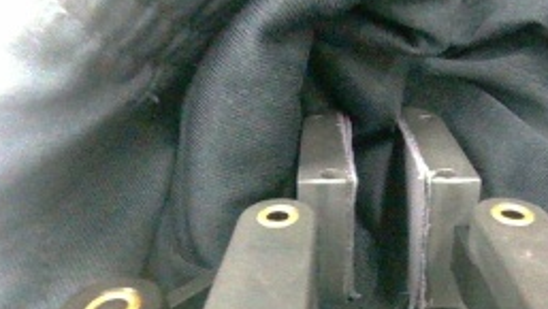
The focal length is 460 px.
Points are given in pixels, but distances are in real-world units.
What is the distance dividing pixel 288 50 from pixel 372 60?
0.83 inches

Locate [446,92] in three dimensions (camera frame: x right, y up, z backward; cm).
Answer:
(4.3, 1.5, -11.0)

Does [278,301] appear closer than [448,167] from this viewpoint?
Yes

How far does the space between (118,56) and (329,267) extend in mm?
56

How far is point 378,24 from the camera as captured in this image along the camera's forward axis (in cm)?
9.4

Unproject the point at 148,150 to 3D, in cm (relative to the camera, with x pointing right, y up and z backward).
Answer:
(-2.6, 0.1, -10.3)

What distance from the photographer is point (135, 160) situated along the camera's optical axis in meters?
0.102

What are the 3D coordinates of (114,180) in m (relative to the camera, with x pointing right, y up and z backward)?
(-0.032, -0.005, -0.101)

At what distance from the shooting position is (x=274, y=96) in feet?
0.298

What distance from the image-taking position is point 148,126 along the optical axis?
0.103 m

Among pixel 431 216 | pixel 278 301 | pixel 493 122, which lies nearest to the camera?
pixel 278 301

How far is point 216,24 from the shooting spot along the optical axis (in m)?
0.093

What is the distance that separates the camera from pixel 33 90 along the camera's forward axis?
90mm

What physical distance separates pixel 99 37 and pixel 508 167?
0.091 meters

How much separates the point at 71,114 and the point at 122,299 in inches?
1.66

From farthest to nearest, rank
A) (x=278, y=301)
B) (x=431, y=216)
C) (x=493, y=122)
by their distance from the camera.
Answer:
(x=493, y=122), (x=431, y=216), (x=278, y=301)

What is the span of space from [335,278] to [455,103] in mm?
54

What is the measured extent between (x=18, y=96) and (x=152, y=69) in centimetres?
2.3

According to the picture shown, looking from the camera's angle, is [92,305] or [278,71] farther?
[278,71]

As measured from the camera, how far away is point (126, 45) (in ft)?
0.300

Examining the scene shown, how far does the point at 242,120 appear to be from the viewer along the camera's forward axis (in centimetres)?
9.1

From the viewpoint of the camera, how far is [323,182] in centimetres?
8.0
